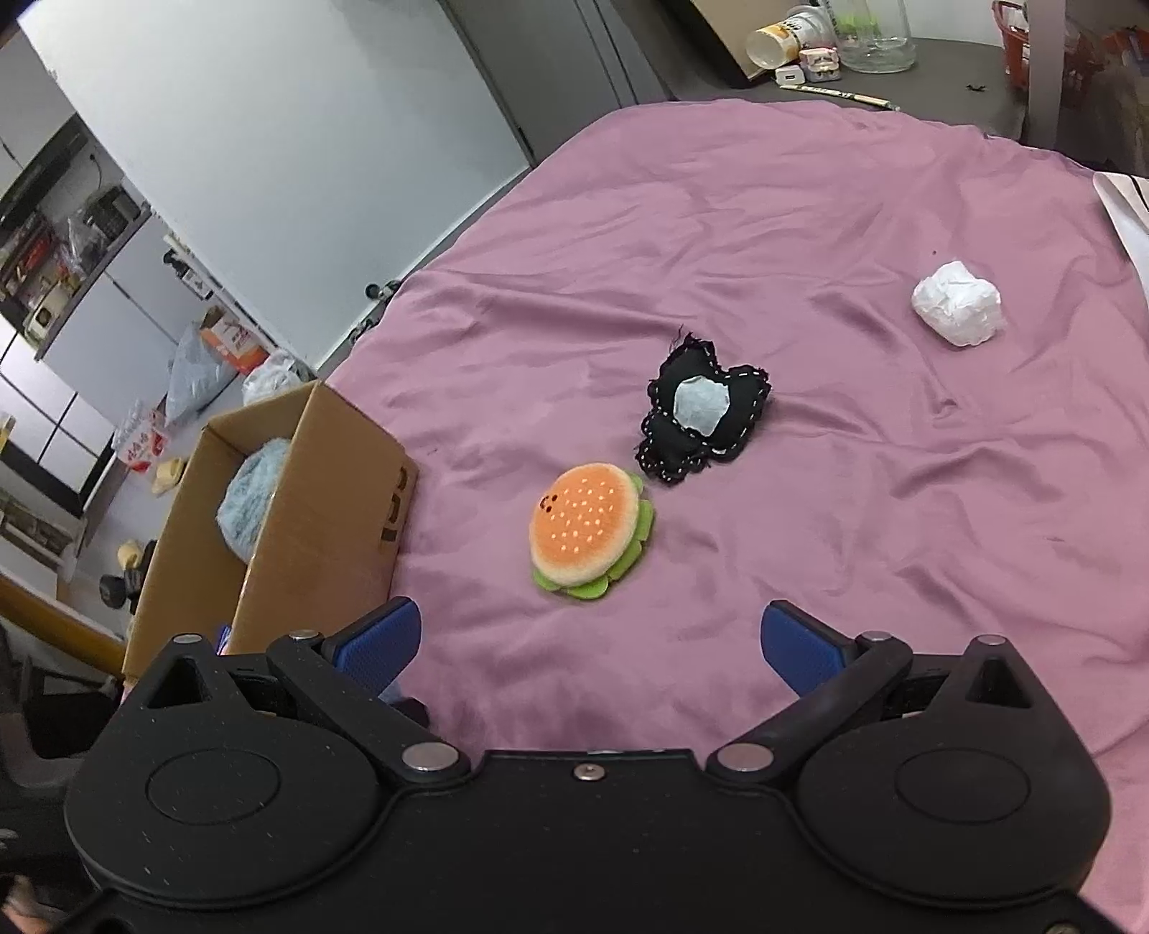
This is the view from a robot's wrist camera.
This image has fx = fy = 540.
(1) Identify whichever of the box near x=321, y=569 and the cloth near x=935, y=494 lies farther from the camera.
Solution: the box
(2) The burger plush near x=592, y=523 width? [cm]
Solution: 5.1 centimeters
